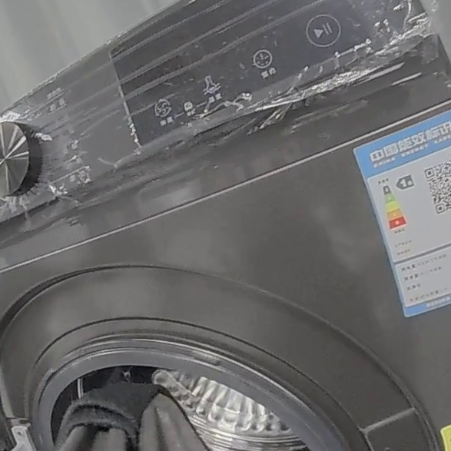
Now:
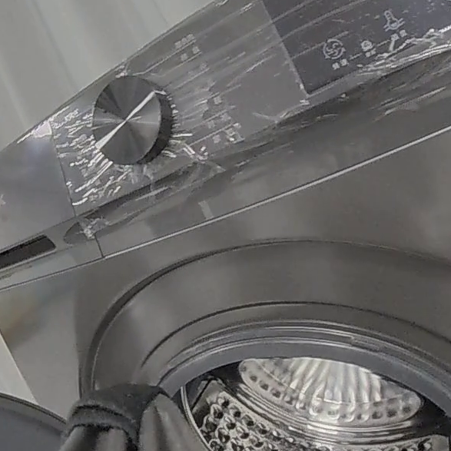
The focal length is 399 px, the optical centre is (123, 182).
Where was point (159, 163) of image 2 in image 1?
[29, 196]
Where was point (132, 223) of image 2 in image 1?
[14, 245]
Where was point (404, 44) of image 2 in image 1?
[218, 106]
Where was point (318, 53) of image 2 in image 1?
[151, 111]
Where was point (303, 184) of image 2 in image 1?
[144, 220]
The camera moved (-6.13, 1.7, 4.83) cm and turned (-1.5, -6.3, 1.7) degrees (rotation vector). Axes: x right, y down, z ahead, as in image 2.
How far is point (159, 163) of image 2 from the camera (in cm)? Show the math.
Same point in image 1: (29, 196)
Lens distortion: small
Corrected for the turn = (29, 196) rotated by (1.5, 6.3, -1.7) degrees = (75, 187)
Parallax in x = 75 - 159 = -84 px
Pixels from centre = 75 - 123 = -48 px
Depth = (focal length * move right - pixels from centre * move ahead) / parallax = (399 * (-6.13) - (-48) * 4.83) / (-84) = (-2445.87 - (-231.84)) / (-84) = -2214.03 / (-84) = 26.4 cm
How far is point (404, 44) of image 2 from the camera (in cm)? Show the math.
Same point in image 1: (218, 106)
Lens distortion: too large to triangulate
Depth by eye ~ 17.0 cm
